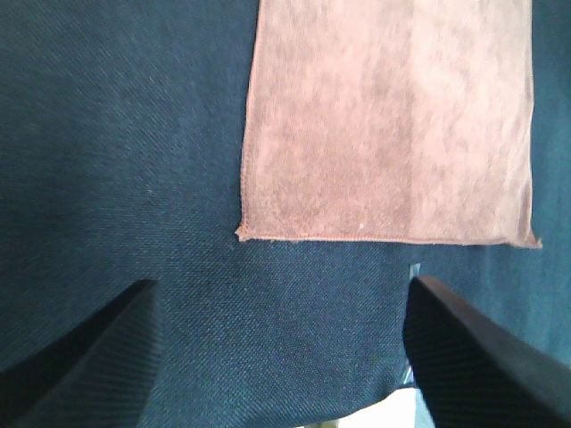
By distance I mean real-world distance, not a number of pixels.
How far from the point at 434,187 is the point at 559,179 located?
0.744 feet

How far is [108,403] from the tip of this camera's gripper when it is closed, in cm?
4.9

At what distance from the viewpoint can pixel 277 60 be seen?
10.19 inches

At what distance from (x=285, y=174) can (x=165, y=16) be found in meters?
0.10

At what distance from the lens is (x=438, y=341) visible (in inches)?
3.93

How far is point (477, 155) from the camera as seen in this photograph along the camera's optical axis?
0.39 metres

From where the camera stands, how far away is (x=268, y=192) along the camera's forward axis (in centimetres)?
25.1

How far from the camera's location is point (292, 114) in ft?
0.86

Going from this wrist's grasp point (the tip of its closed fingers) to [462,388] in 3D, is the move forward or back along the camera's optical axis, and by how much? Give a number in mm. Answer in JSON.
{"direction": "back", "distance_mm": 31}

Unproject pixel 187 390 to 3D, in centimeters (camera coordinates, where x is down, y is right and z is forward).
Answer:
(9.5, -4.7, 21.6)

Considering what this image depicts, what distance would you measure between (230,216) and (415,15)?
0.22 m

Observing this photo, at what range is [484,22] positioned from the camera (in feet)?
1.31

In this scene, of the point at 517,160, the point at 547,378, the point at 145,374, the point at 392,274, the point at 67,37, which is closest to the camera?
the point at 547,378

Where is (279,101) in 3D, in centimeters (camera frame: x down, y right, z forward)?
(-5.5, -0.3, 25.8)

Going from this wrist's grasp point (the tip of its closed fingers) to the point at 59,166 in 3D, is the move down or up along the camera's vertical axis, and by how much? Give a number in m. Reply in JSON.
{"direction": "up", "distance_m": 0.043}

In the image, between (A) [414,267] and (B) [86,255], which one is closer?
(B) [86,255]

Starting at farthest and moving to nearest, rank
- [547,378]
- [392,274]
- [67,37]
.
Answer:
[392,274], [67,37], [547,378]

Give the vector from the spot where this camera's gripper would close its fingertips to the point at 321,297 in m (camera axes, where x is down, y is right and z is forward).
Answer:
(0.031, 0.023, 0.149)

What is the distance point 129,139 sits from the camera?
0.665 ft

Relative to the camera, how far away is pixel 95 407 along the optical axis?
0.08 m

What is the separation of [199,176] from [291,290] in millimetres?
86

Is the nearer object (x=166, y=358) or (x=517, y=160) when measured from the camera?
(x=166, y=358)

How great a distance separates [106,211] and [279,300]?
10.8 centimetres

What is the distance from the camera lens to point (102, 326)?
90 millimetres

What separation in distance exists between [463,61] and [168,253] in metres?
0.30

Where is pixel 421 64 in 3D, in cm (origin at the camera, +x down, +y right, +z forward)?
(-10.0, 10.6, 34.1)
